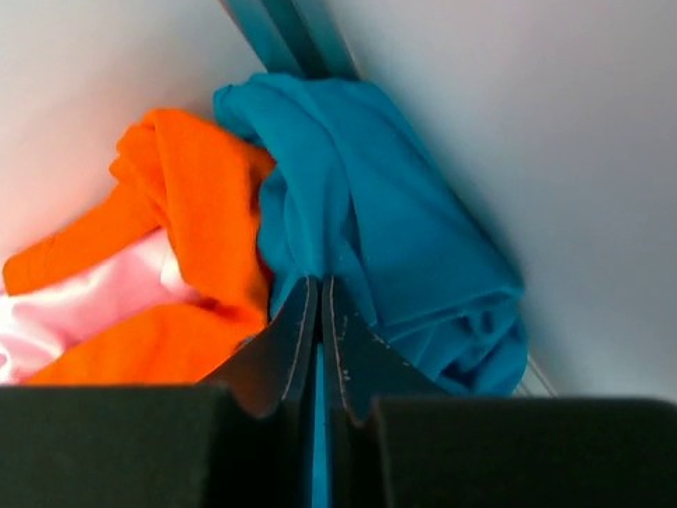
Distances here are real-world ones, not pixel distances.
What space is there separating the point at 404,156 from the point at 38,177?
0.513 ft

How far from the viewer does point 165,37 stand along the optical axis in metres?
0.204

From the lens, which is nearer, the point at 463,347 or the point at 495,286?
the point at 495,286

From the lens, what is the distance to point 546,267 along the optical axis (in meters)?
0.161

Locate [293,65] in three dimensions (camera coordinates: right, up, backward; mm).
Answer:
(-17, 71, -202)

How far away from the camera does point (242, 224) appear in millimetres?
176

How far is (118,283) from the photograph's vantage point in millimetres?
249

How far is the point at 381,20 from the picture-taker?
0.485 ft

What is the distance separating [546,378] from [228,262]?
15.9 centimetres

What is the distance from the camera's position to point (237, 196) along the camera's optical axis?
0.176 m

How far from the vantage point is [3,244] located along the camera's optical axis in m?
0.245

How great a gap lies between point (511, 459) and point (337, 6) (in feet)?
0.551

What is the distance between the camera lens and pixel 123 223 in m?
0.233

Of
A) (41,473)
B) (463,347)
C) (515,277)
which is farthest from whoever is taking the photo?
(463,347)

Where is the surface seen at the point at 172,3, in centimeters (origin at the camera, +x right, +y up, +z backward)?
(-6.1, 9.2, -19.4)

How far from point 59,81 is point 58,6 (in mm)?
31

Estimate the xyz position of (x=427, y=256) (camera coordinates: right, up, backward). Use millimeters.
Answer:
(28, -1, -172)

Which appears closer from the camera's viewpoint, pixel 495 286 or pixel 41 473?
pixel 41 473

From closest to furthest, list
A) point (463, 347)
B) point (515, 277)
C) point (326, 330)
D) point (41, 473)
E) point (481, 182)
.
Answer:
1. point (41, 473)
2. point (326, 330)
3. point (481, 182)
4. point (515, 277)
5. point (463, 347)

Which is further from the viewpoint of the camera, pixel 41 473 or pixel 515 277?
pixel 515 277

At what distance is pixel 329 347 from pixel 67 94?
16.5 centimetres

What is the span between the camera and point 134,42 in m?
0.199

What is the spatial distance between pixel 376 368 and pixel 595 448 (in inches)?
2.18
